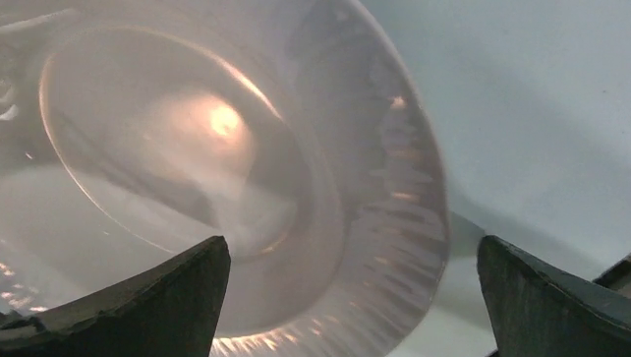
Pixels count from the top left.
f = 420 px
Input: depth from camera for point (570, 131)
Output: The camera is 11.5cm from point (570, 131).
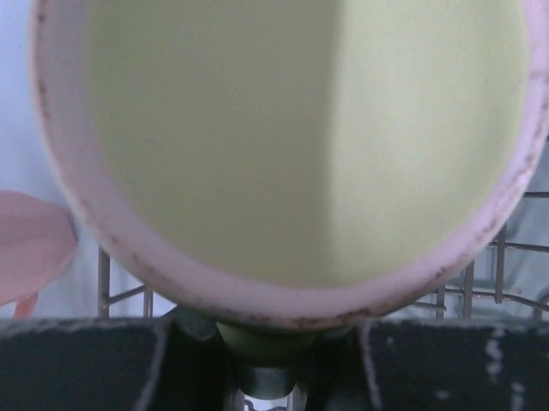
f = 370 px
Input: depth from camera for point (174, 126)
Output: The camera is 5.7cm from point (174, 126).
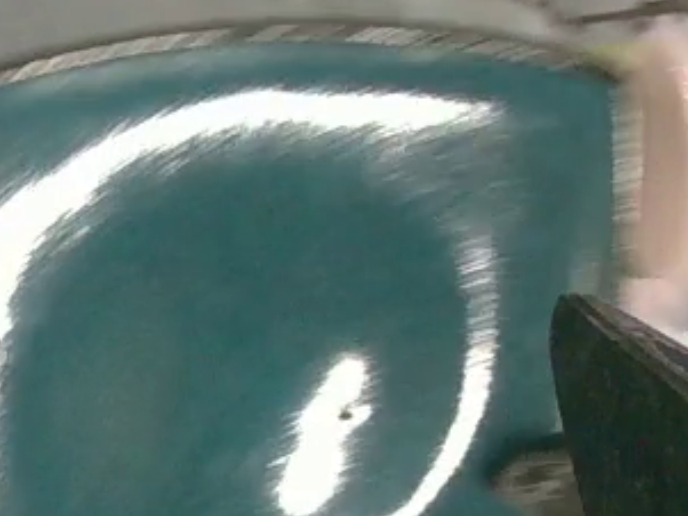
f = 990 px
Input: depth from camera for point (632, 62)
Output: The camera is 35.5cm from point (632, 62).
